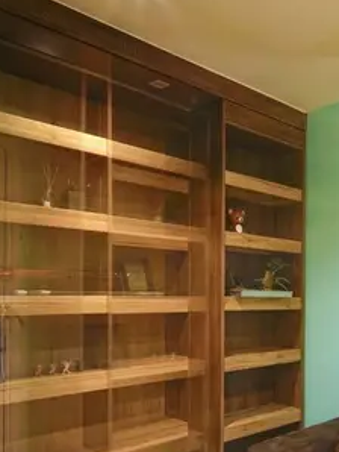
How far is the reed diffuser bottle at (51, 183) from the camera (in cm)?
256.1
